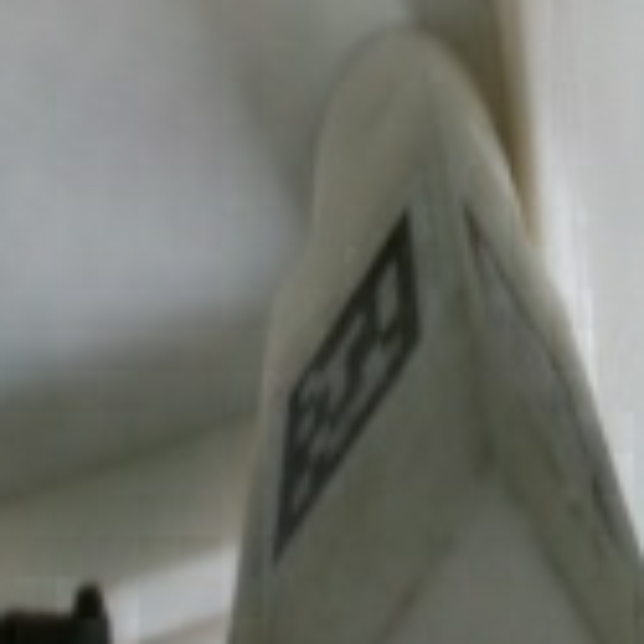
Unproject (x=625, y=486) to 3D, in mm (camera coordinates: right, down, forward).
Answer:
(49, 15, 128)

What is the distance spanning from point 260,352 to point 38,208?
0.136ft

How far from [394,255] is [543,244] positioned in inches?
1.53

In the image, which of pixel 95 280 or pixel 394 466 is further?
pixel 95 280

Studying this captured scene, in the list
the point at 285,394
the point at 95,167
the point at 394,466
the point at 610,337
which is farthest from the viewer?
the point at 95,167

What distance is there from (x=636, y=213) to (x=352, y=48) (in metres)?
0.05

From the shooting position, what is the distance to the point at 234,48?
14.0 cm

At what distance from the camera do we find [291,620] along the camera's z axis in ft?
0.23

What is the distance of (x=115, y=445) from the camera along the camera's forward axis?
16.0 cm

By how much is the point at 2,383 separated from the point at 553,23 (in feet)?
0.35

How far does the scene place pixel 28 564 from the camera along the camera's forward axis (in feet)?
0.49

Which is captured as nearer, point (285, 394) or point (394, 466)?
point (394, 466)

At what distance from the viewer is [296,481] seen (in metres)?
0.08

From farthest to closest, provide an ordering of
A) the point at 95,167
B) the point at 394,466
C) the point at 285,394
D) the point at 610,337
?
the point at 95,167 → the point at 610,337 → the point at 285,394 → the point at 394,466

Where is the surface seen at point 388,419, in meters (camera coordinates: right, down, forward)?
(0.006, 0.005, 0.072)

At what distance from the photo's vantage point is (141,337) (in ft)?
0.51

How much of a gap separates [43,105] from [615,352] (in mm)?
98

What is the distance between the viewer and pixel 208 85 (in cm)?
14.2

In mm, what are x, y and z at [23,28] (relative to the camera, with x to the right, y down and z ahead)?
(-50, -28, 141)

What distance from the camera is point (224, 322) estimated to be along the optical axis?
0.501ft

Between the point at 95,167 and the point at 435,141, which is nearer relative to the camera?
the point at 435,141

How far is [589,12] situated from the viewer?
0.11 m
